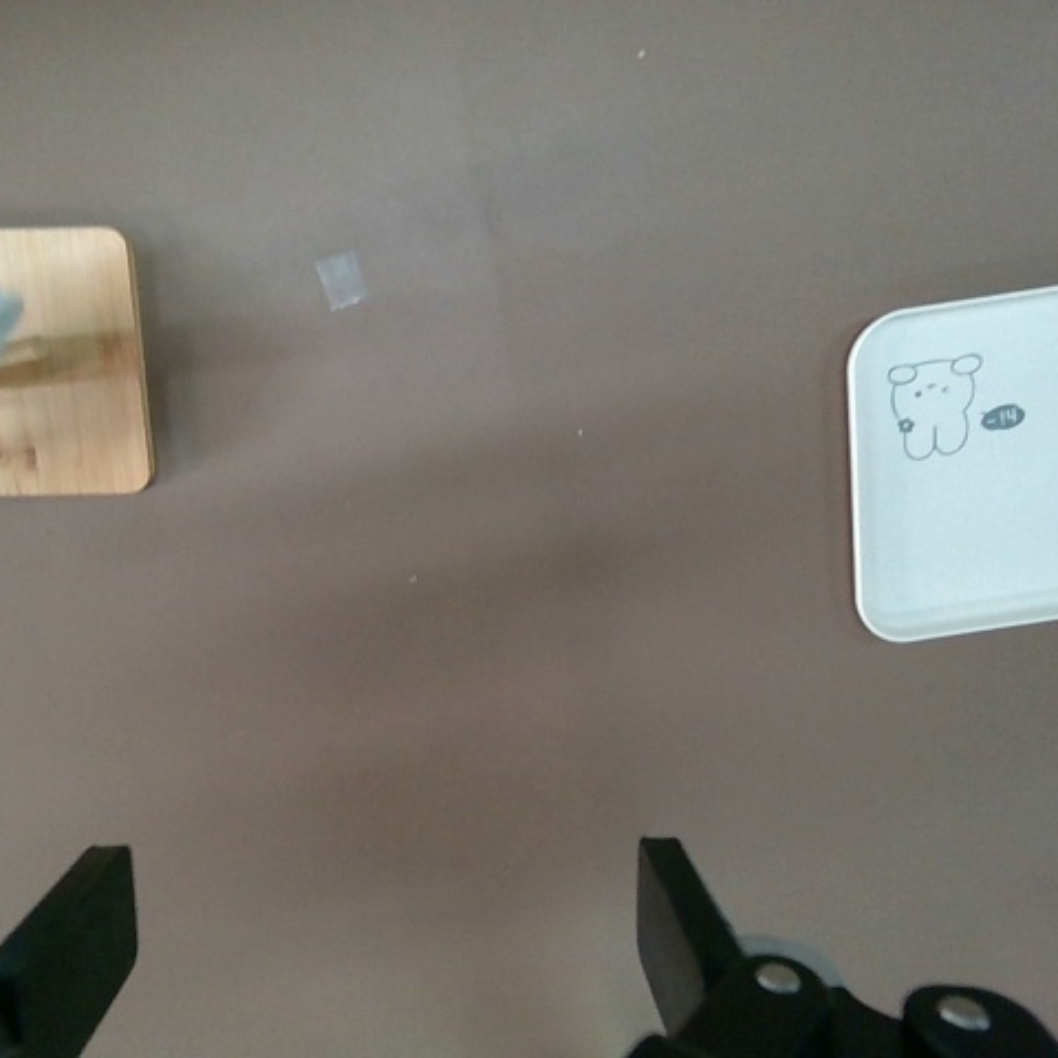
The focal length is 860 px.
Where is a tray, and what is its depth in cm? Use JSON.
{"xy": [995, 406], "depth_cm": 54.1}
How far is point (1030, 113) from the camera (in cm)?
49.9
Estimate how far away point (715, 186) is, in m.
0.506
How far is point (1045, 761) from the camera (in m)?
0.605
